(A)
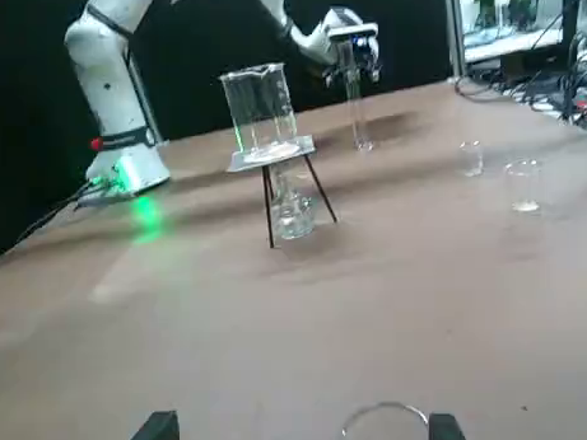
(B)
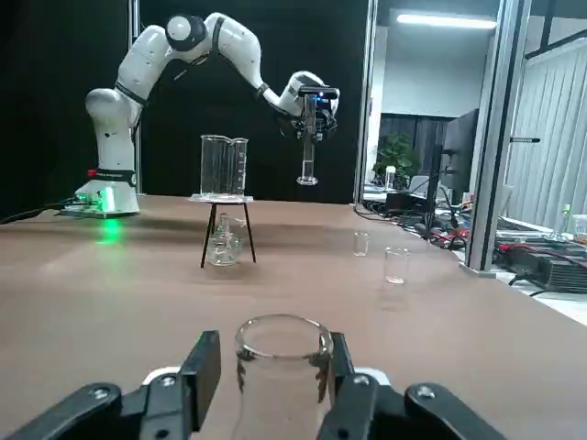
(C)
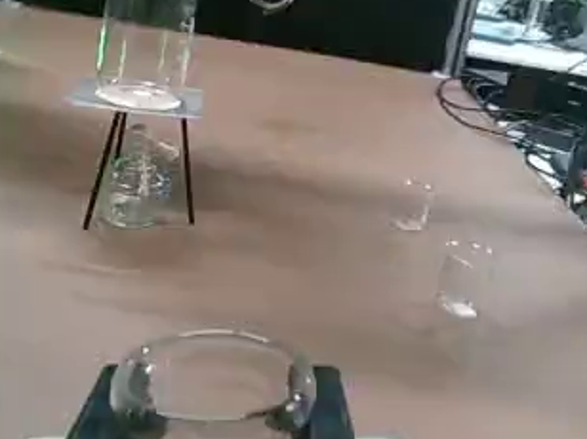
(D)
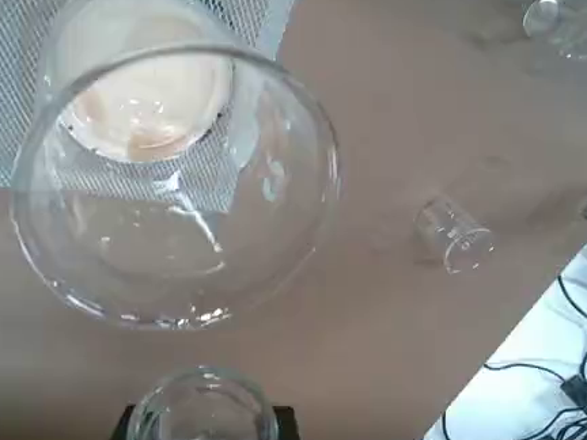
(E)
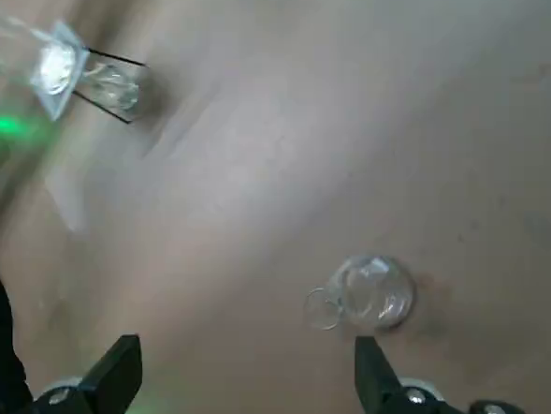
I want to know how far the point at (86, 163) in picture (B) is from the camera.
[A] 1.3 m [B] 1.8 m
A

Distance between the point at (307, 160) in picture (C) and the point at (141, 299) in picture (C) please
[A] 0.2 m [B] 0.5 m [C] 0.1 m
B

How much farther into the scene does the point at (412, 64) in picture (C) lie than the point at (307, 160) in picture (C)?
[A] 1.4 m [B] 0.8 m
B

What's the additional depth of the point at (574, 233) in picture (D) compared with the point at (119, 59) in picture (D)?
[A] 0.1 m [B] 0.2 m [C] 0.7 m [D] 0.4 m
D

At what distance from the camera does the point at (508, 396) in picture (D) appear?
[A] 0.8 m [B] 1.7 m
A

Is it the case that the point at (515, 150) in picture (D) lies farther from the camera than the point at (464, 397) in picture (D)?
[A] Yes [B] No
B

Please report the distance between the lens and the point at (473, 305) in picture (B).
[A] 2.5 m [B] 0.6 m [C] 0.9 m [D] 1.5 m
B

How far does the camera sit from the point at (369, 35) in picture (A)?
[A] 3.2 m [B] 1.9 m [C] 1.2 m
C

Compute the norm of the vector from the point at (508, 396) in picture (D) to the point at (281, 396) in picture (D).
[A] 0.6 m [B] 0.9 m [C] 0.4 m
C

